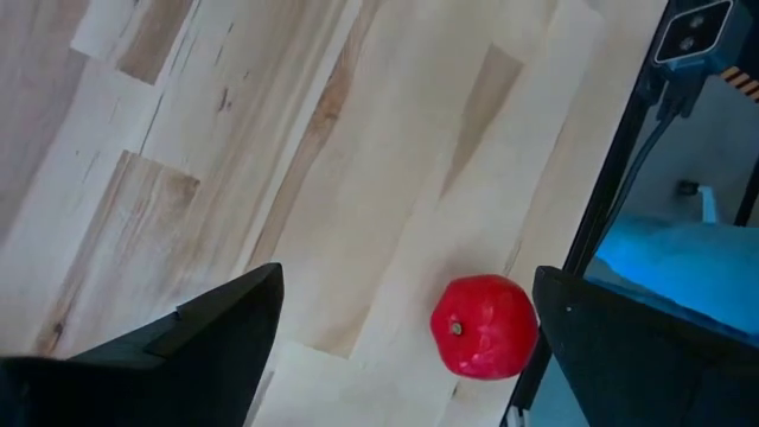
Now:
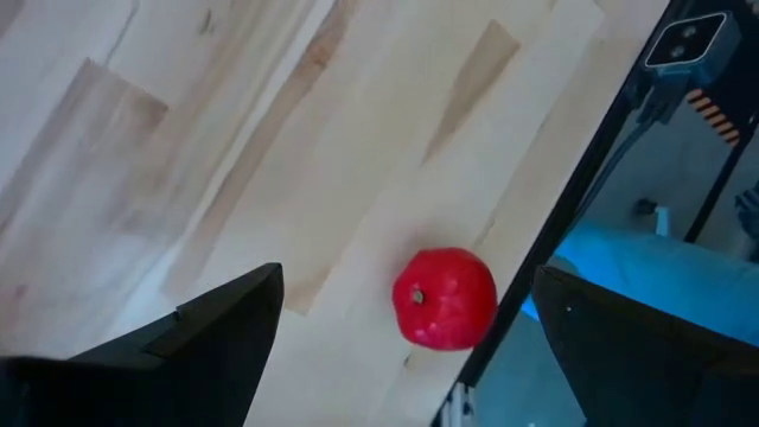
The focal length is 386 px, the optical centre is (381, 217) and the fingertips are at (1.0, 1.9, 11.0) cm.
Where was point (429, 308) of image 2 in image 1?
[469, 339]
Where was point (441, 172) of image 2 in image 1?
[463, 200]
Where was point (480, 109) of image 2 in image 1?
[492, 135]
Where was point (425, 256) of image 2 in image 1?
[458, 286]
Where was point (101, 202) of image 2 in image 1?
[148, 277]
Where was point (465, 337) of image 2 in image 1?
[509, 364]
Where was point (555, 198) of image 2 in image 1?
[583, 209]
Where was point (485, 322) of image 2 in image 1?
[527, 347]
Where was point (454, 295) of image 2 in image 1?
[493, 324]
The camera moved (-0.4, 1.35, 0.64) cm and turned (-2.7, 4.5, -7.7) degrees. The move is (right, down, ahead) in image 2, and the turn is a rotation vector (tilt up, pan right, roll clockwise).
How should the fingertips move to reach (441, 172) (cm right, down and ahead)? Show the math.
Same point in image 1: (463, 200)
Lens distortion: small
Without the rotation = (463, 200) rotated by (2.7, -4.5, 7.7) degrees = (435, 191)
Parallax in y = 191 - 172 = 19 px
Pixels from centre = 191 - 217 = -26 px
Depth = (focal length * move down - pixels from centre * move ahead) / parallax = (386 * 1.35 - (-26) * 0.64) / 19 = (521.1 - (-16.64)) / 19 = 537.74 / 19 = 28.3 cm
Right of the camera = (x - centre x) * depth / focal length = (441 - 381) * 28.3 / 386 = 4.4 cm
Down from the camera = (y - centre y) * depth / focal length = (172 - 217) * 28.3 / 386 = -3.3 cm
From the fingertips = (right, down, depth) - fingertips = (4.4, -3.3, 28.3) - (1.0, 1.9, 11.0) = (3.4, -5.2, 17.3) cm
Is that point where the fingertips would close? no
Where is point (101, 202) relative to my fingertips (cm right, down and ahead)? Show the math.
Same point in image 1: (148, 277)
Lens distortion: small
Without the rotation = (148, 277) rotated by (2.7, -4.5, 7.7) degrees = (101, 226)
Parallax in y = 226 - 202 = 24 px
Pixels from centre = 226 - 217 = 9 px
Depth = (focal length * move down - pixels from centre * move ahead) / parallax = (386 * 1.35 - 9 * 0.64) / 24 = (521.1 - 5.76) / 24 = 515.34 / 24 = 21.5 cm
Right of the camera: about -15.9 cm
Down from the camera: about -0.8 cm
From the fingertips = (right, down, depth) - fingertips = (-15.9, -0.8, 21.5) - (1.0, 1.9, 11.0) = (-16.9, -2.7, 10.5) cm
Is that point where the fingertips would close? no
